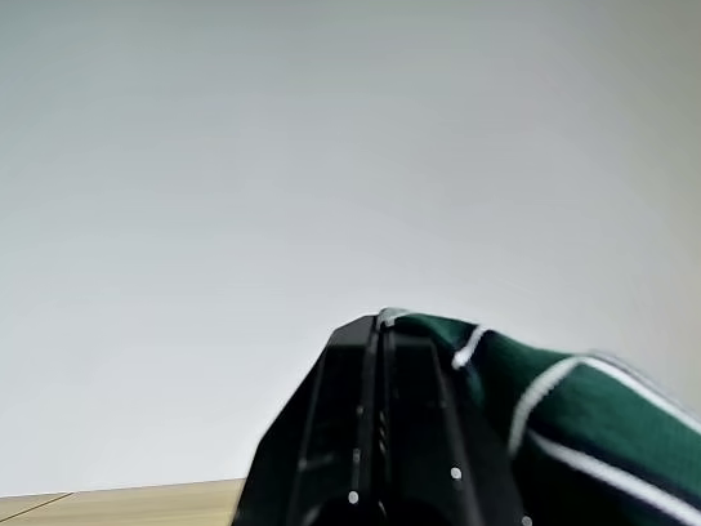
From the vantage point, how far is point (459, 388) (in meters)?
0.063

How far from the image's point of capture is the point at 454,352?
0.230 feet

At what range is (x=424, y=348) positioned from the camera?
0.233 feet

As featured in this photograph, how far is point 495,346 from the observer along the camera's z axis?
2.94 inches

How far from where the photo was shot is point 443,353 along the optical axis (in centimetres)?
6.9

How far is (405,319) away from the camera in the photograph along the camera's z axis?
0.080 meters

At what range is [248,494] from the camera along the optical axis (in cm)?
5.6
